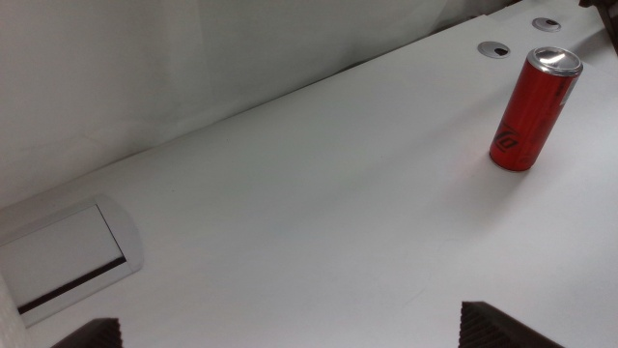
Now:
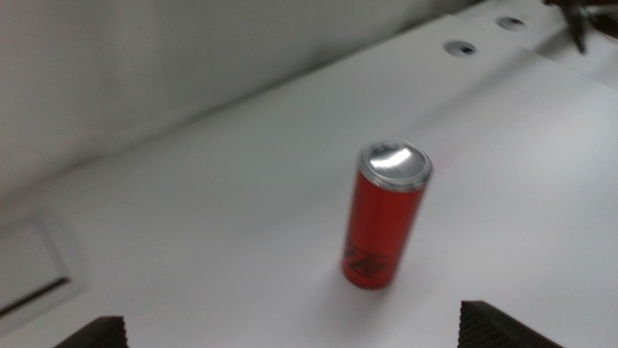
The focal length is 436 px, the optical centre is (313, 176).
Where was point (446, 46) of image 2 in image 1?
[480, 47]
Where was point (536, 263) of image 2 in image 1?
[562, 260]
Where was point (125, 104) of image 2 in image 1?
[174, 100]
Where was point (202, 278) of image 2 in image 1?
[243, 262]
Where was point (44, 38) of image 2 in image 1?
[108, 38]
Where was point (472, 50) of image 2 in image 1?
[506, 52]
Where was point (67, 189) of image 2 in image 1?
[120, 177]
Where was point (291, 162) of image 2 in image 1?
[326, 157]
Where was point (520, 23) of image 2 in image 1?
[556, 24]
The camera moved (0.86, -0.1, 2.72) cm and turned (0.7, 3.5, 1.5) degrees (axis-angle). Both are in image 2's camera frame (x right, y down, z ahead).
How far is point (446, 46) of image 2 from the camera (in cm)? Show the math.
In image 1: (480, 47)
Lens distortion: small
Corrected for the turn = (480, 47) rotated by (-0.7, -3.5, -1.5) degrees = (446, 52)
Shift in y = 52 - 46 = 6 px, too small to triangulate
Depth ~ 62.2 cm
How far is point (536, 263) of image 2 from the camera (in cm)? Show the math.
In image 1: (562, 260)
Lens distortion: small
Corrected for the turn = (562, 260) rotated by (-0.7, -3.5, -1.5) degrees = (530, 257)
Shift in x = 530 - 536 = -6 px, too small to triangulate
Depth ~ 40.8 cm
